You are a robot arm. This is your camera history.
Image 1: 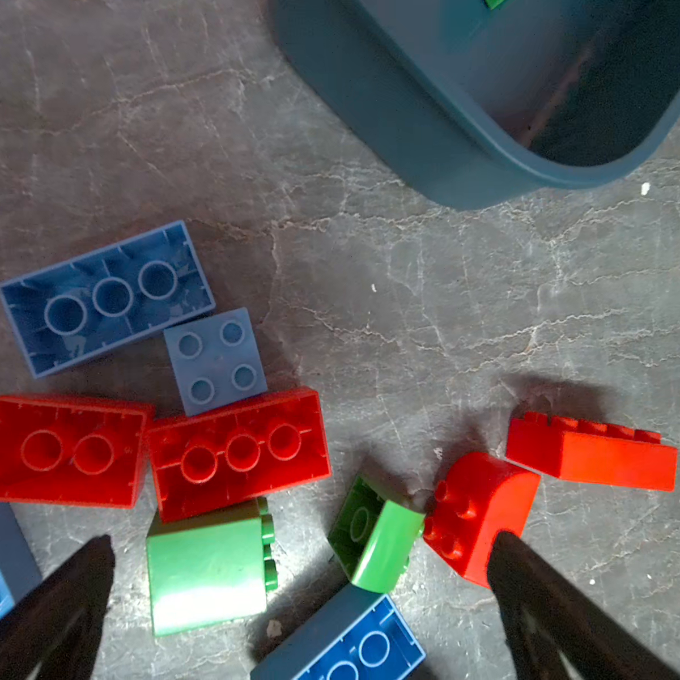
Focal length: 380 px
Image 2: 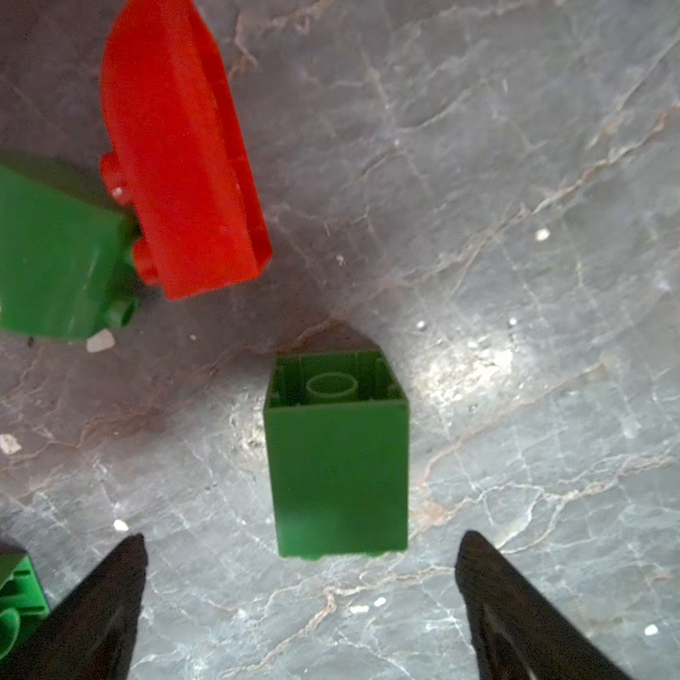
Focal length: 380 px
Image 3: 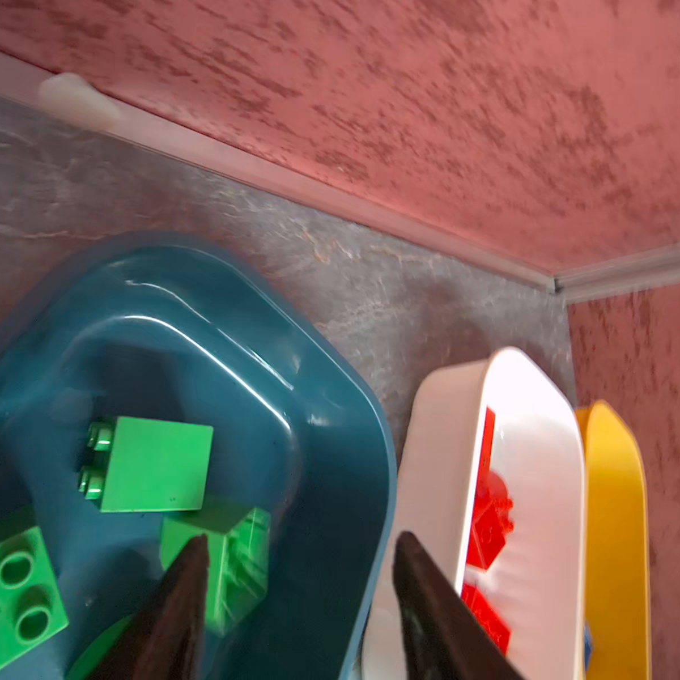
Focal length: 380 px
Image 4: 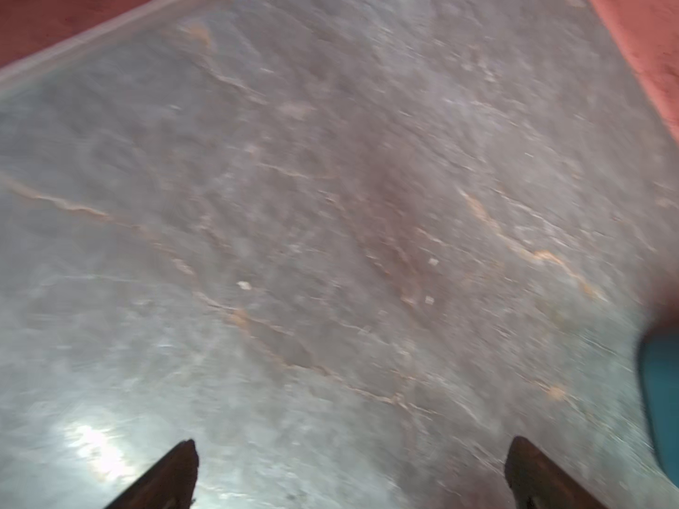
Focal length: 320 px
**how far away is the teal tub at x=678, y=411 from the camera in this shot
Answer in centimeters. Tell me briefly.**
Somewhere near 27.2 centimeters.

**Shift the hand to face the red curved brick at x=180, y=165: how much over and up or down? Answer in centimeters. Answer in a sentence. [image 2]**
Shift 2.0 centimeters to the left and 8.3 centimeters up.

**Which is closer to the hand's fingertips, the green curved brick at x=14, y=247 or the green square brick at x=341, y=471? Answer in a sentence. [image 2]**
The green square brick, it's closer.

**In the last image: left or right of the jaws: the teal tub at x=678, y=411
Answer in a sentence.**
That's right.

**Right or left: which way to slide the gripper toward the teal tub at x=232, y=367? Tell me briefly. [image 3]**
Looks like left.

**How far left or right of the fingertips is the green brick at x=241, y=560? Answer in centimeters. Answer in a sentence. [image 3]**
It comes to 2.2 centimeters to the left.

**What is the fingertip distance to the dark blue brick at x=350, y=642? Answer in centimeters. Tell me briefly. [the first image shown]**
My estimate: 9.6 centimeters.

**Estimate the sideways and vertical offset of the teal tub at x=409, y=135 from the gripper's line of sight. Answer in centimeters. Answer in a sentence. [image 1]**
You'd go 4.2 centimeters to the right and 8.7 centimeters up.

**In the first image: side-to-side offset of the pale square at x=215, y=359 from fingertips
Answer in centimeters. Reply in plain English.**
Roughly 3.1 centimeters to the left for the pale square at x=215, y=359.

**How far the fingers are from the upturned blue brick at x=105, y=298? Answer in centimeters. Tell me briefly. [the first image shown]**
approx 10.4 centimeters

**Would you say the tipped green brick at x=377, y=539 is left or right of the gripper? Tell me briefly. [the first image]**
Right, that's it.

